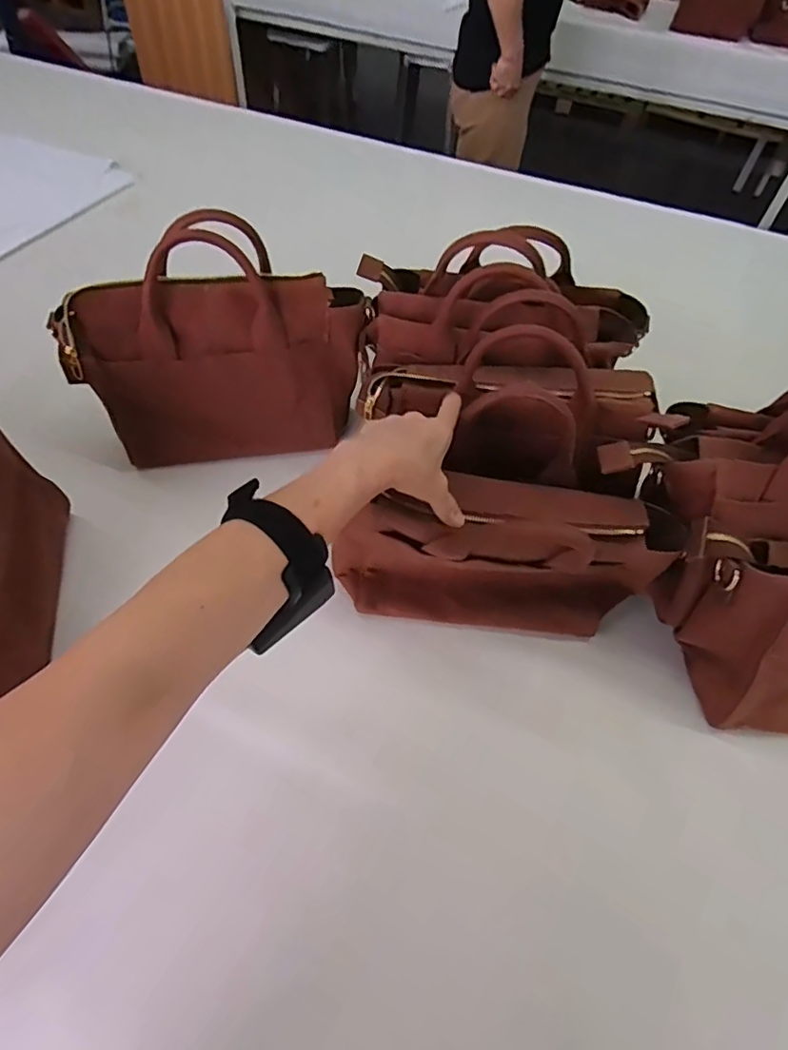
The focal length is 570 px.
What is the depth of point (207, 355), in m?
0.546
